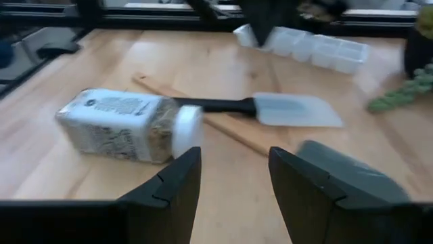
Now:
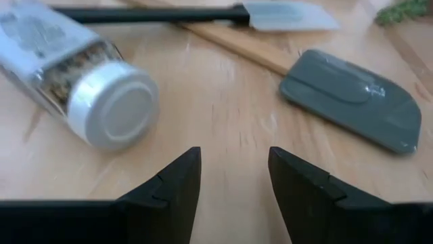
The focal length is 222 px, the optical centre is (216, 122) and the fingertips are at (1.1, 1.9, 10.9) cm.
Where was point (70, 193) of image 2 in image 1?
out of view
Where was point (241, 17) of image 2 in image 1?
[249, 111]
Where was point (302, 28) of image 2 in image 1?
[308, 124]
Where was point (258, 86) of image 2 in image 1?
[258, 171]
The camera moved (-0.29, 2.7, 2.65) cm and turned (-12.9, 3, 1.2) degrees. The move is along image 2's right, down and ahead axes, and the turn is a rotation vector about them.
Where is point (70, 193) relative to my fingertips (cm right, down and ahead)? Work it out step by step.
Match in image 1: out of view, so can't triangulate
Depth ≈ 10.7 cm
Right of the camera = (x - centre x) * depth / focal length = (70 - 216) * 10.7 / 222 = -7.0 cm
Down from the camera = (y - centre y) * depth / focal length = (193 - 122) * 10.7 / 222 = 3.4 cm
Offset = (right, down, depth) - fingertips = (-7.0, 3.4, 10.7) - (1.1, 1.9, 10.9) = (-8.1, 1.5, -0.2) cm
If I closed now, would that point be between the fingertips? no
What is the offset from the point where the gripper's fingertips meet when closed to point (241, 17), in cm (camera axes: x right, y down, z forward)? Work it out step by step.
Match in image 1: (249, 111)
Lens distortion: small
Without the rotation = (249, 111) rotated by (12.9, -3, -1.2) degrees = (237, 59)
Disparity in y = 59 - 17 = 42 px
Pixels from centre = 59 - 122 = -63 px
Depth = (focal length * move down - pixels from centre * move ahead) / disparity = (222 * 2.7 - (-63) * 2.65) / 42 = (599.4 - (-166.95)) / 42 = 766.35 / 42 = 18.2 cm
Right of the camera = (x - centre x) * depth / focal length = (241 - 216) * 18.2 / 222 = 2.0 cm
Down from the camera = (y - centre y) * depth / focal length = (17 - 122) * 18.2 / 222 = -8.6 cm
Offset = (right, down, depth) - fingertips = (2.0, -8.6, 18.2) - (1.1, 1.9, 10.9) = (0.9, -10.5, 7.3) cm
If I closed now, would that point be between the fingertips? no
